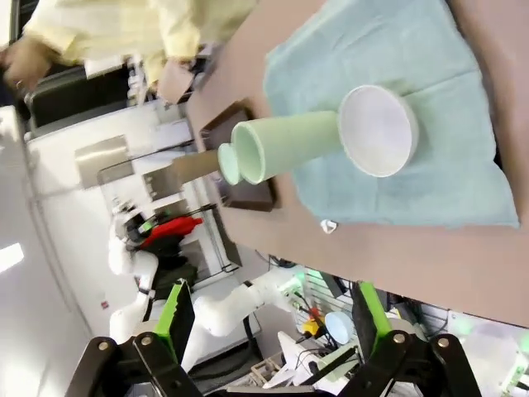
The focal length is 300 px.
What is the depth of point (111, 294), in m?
3.816
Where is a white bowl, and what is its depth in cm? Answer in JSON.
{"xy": [377, 121], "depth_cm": 38.6}
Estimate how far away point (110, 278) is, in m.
3.799
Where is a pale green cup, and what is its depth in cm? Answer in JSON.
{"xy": [270, 146], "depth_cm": 37.8}
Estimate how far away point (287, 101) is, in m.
0.538
